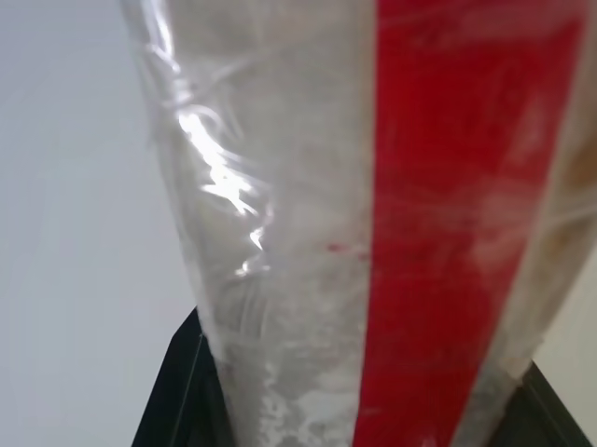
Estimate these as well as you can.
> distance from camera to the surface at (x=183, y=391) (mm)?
64 millimetres.
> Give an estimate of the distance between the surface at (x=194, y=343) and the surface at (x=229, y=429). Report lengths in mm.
17 millimetres.
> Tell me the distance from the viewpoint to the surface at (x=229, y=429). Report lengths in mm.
69 millimetres.
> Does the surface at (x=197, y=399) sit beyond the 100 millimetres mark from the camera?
No.
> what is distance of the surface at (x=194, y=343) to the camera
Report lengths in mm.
71 millimetres.
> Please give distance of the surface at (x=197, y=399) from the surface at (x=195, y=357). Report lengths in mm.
8 millimetres.
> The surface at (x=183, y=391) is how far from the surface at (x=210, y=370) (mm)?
7 millimetres.
